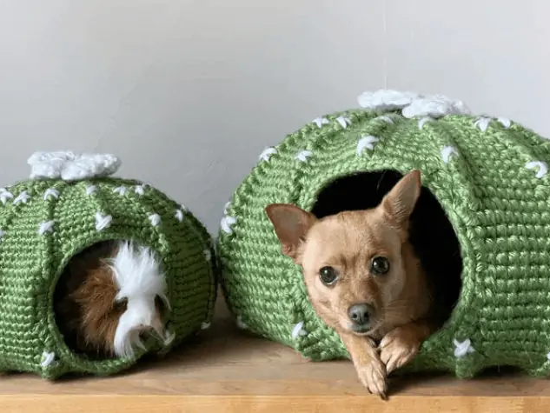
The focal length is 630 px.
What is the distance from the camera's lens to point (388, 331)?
732 millimetres

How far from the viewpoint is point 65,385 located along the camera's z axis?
30.2 inches

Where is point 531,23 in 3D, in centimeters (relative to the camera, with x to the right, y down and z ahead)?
(46, -33, 115)

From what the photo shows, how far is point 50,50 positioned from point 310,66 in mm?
475

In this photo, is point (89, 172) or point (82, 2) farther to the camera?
point (82, 2)

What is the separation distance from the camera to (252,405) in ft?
2.33

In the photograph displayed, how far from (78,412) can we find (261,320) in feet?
0.83

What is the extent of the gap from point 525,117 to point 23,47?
929mm

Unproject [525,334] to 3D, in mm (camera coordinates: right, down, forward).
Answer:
(277, 141, 704)

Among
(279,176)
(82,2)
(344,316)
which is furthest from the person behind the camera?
(82,2)

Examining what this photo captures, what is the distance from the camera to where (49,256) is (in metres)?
0.75

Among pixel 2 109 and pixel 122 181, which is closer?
pixel 122 181

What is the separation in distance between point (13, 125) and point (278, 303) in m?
0.68

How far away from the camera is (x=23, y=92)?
1.17m

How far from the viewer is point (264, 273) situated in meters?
0.82

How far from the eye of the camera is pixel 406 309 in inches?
28.8

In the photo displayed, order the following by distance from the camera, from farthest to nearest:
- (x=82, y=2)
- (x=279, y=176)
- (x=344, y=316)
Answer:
(x=82, y=2) > (x=279, y=176) > (x=344, y=316)

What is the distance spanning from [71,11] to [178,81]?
0.23 metres

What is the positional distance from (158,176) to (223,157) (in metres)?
0.13

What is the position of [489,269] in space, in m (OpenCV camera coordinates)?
(0.23, 0.07, 0.68)

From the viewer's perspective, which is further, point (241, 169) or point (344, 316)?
point (241, 169)

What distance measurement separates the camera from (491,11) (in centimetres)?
114

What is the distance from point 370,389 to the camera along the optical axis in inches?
27.6
